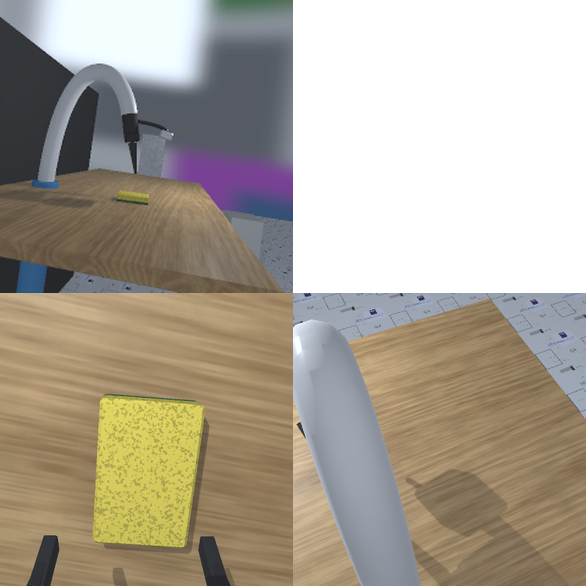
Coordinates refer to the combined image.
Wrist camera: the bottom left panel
What's the z-distance of the sponge at x=146, y=469 from the camera?
around 8.3 inches

Looking at this photo, is the point at x=39, y=310 or the point at x=255, y=461 farther from where the picture was taken?
the point at x=255, y=461

Compute the depth of the point at x=51, y=432 in camera coordinates.
around 8.8 inches

Tell me the distance from the camera to the point at x=56, y=454.
around 9.0 inches

Can you tell how far the point at x=281, y=493 is from the camera?
around 9.8 inches

